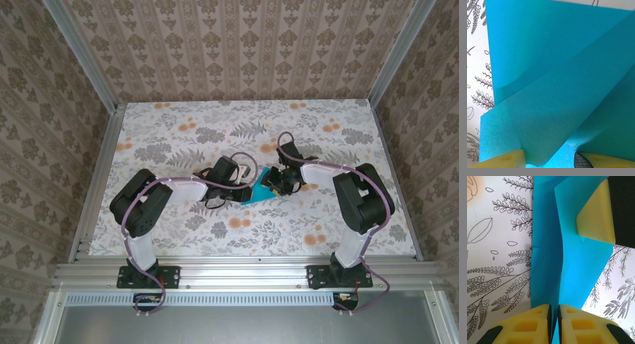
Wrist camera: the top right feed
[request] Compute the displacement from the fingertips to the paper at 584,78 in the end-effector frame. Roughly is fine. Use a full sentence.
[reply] To touch the paper at 584,78, the robot must shift its gripper 0.01 meters to the right, 0.05 meters up and 0.00 meters back.
